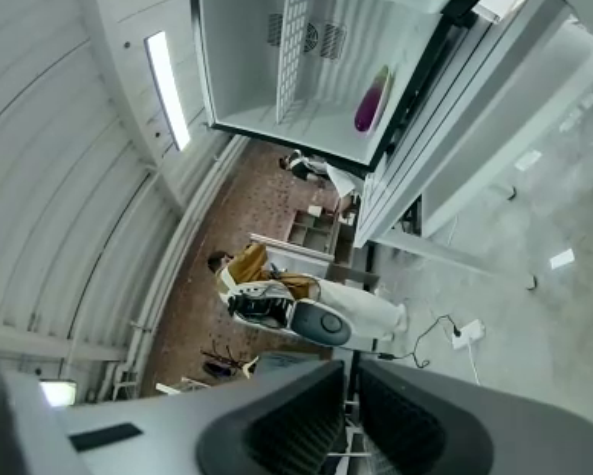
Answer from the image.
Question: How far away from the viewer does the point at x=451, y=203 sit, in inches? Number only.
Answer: 21.9

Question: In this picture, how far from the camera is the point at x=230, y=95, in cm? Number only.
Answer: 57.9

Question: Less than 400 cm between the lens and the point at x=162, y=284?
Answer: Yes.

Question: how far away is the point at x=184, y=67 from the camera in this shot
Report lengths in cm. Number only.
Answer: 243.1

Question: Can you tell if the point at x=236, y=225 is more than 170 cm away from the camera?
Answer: Yes.

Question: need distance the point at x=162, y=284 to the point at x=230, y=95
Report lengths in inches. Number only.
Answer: 110.1

